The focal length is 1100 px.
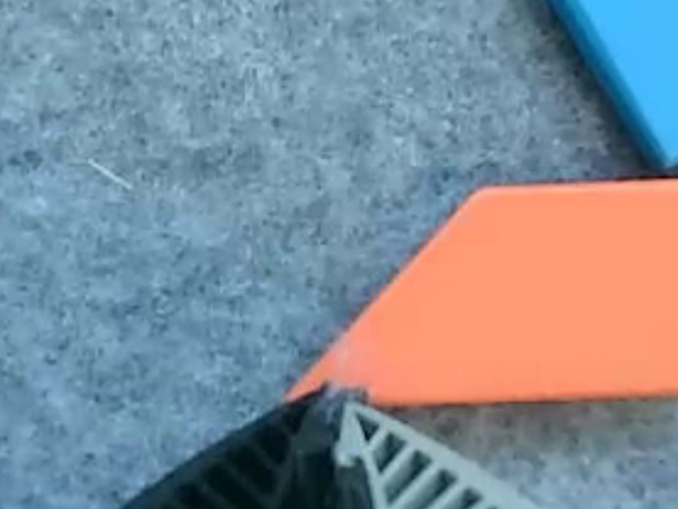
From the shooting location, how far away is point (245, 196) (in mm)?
138

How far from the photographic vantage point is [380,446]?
114mm

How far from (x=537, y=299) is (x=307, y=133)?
3.6cm

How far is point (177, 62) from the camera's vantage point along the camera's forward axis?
0.458ft

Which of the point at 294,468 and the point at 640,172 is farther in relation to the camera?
the point at 640,172

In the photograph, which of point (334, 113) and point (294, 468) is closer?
point (294, 468)

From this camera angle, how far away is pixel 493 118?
0.138m

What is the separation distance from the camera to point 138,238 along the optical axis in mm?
138

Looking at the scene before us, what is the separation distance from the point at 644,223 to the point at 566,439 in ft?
0.092

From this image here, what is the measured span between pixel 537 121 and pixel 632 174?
14 millimetres

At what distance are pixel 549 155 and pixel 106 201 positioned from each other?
0.056 meters

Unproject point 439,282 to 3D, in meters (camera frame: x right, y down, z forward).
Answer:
(0.012, 0.003, 0.127)

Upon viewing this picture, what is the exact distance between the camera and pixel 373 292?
136 mm

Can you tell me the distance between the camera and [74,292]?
138 mm

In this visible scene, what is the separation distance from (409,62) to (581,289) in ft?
0.119

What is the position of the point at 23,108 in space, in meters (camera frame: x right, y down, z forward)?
(-0.039, -0.018, 0.140)

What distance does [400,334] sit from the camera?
0.416ft

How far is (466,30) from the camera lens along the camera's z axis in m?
0.139

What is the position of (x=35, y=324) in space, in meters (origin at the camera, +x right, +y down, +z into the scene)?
(-0.037, 0.009, 0.137)

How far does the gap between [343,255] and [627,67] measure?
0.041 m
